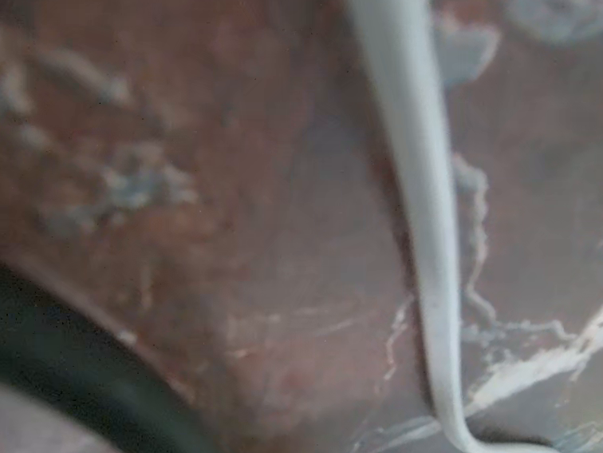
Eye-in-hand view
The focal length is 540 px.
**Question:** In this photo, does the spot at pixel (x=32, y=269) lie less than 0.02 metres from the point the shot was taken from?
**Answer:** No

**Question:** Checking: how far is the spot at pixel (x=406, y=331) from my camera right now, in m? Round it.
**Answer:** About 0.08 metres

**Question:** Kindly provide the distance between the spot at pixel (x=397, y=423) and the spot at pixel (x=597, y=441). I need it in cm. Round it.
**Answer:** About 11 centimetres

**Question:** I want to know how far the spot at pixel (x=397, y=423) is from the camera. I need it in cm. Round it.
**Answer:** About 9 centimetres

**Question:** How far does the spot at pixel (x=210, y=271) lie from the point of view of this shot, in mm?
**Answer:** About 51 millimetres

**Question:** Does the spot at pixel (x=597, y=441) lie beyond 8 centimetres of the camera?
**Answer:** Yes

